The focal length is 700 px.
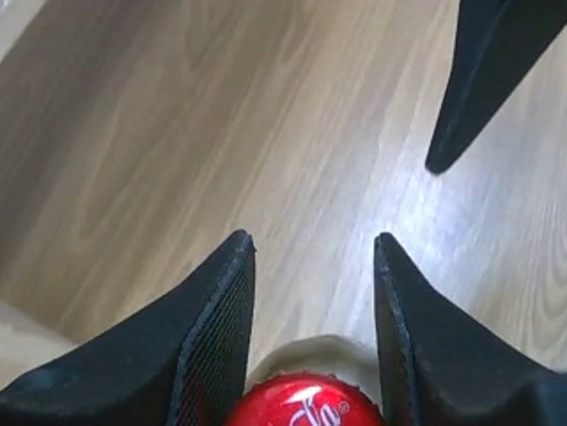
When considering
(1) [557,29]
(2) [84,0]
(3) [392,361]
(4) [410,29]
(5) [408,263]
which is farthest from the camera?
(2) [84,0]

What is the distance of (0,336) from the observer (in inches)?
12.90

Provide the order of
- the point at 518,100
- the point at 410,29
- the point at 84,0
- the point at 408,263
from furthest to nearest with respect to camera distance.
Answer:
the point at 84,0
the point at 410,29
the point at 518,100
the point at 408,263

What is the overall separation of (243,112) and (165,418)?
39.3 cm

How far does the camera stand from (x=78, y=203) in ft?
1.50

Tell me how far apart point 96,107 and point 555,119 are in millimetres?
303

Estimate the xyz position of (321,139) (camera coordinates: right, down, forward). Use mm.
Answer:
(25, -47, 443)

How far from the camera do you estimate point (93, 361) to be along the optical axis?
0.277 feet

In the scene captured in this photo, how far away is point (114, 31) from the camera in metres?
0.50

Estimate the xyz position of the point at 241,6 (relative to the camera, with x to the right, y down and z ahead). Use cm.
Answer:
(-2.9, -14.6, 48.6)

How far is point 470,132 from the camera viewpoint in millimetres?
213

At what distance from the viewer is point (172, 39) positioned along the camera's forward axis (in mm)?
486

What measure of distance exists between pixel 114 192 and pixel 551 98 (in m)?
0.29

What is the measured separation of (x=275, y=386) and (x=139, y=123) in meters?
0.39

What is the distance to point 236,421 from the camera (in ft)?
0.34

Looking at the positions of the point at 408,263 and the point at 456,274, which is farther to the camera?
the point at 456,274

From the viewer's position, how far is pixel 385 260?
0.12 meters

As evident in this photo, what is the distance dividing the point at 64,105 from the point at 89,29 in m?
0.06

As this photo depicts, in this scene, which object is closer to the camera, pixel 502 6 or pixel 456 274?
pixel 502 6

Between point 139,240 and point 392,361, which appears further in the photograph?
point 139,240

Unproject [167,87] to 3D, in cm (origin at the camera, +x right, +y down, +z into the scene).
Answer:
(-7.8, -8.5, 47.4)

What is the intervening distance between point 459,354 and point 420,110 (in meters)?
0.37

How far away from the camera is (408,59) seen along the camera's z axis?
45.1 cm
